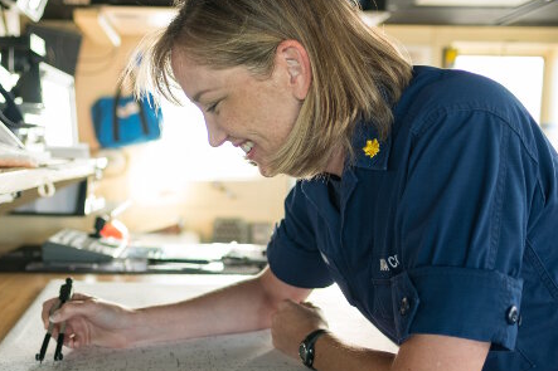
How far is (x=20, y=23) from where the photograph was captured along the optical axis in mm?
2995

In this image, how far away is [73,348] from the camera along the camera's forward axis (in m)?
1.10

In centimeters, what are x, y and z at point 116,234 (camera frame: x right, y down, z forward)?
(-65, 19, 241)

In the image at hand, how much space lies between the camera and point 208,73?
0.99 meters

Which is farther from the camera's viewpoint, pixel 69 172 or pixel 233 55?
pixel 69 172

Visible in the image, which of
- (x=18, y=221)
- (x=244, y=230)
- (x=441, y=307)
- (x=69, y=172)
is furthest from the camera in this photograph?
(x=244, y=230)

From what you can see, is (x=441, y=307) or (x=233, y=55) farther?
(x=233, y=55)

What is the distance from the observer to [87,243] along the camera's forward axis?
2.04m

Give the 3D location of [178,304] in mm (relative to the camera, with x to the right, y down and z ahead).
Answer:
(-203, 241, 1219)

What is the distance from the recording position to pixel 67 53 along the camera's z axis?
298cm

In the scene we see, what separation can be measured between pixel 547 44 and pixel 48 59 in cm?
365

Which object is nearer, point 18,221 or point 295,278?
point 295,278

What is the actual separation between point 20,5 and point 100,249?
1.03 m

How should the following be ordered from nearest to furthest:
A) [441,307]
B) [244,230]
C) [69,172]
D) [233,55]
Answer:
[441,307]
[233,55]
[69,172]
[244,230]

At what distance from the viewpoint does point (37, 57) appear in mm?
2191

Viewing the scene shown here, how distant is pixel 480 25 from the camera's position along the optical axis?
455 cm

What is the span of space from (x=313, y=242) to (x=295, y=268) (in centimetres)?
7

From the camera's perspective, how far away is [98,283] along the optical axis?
64.9 inches

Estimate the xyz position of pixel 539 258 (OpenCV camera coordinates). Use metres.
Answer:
(0.36, 0.10, 0.90)

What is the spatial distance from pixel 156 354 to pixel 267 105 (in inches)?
19.1

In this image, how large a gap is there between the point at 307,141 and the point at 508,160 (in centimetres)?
31

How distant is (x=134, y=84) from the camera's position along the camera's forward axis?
1353 millimetres

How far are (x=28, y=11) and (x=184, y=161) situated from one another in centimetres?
200
